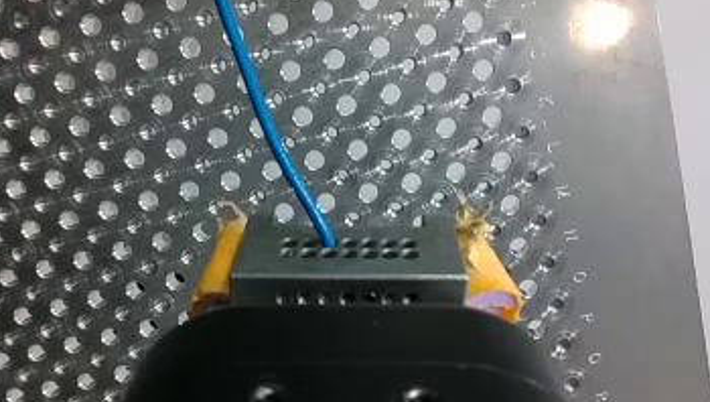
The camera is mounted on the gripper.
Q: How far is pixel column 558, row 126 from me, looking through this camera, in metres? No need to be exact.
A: 0.26 metres.
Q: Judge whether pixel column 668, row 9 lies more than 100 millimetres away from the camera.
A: Yep.
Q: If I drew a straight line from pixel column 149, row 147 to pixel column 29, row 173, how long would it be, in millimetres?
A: 60 millimetres.
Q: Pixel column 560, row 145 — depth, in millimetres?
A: 261 millimetres.
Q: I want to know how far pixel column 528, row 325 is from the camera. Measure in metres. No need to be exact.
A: 0.28 metres.
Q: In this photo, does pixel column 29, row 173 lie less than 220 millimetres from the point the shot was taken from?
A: Nope.
